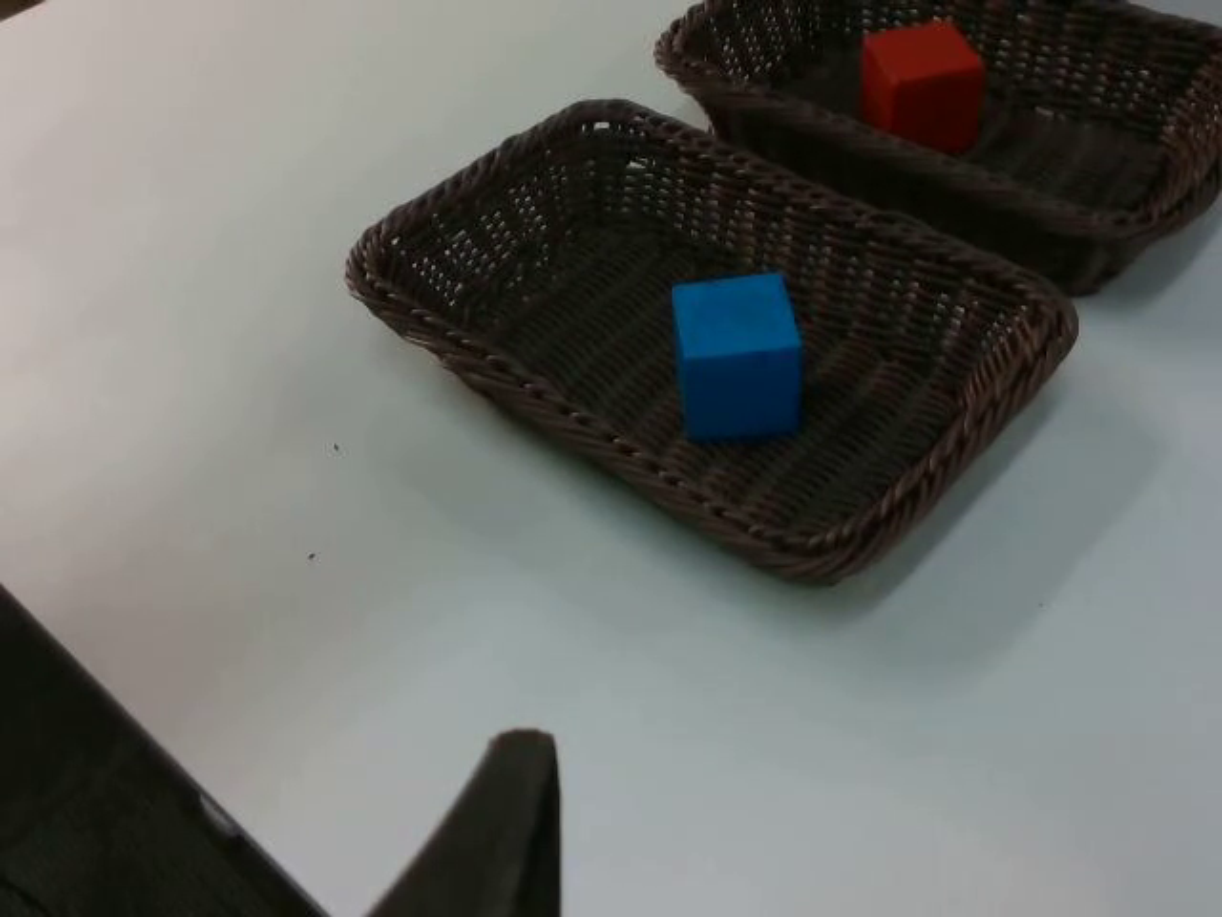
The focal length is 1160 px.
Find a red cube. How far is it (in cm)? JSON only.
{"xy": [923, 75], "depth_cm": 59.6}
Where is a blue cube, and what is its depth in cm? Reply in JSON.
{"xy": [736, 329], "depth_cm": 48.7}
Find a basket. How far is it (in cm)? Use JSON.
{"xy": [531, 268], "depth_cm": 59.9}
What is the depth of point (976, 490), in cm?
50.2
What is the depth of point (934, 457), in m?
0.434
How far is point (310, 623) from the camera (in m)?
0.478
